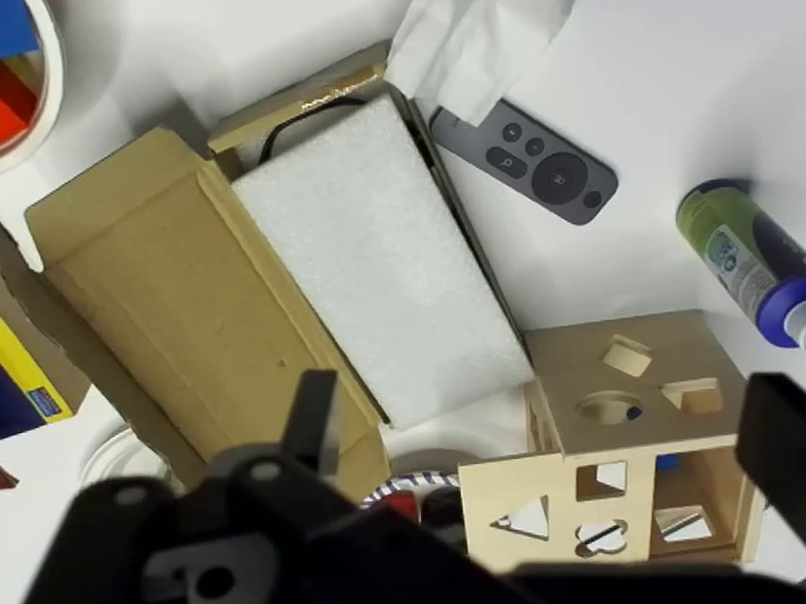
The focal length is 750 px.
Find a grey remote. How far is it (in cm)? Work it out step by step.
Position in the image: (532, 159)
Endpoints: (507, 184), (542, 124)
Size in the image = sqrt((542 - 507)^2 + (184 - 124)^2) = 69 px
True size ≈ 4.6 cm
Distance from the camera = focal length * true size / size in the image = 750 * 4.6 / 69 = 50.0 cm
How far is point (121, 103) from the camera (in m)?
0.486
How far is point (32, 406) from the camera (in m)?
0.552
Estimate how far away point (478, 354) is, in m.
0.538
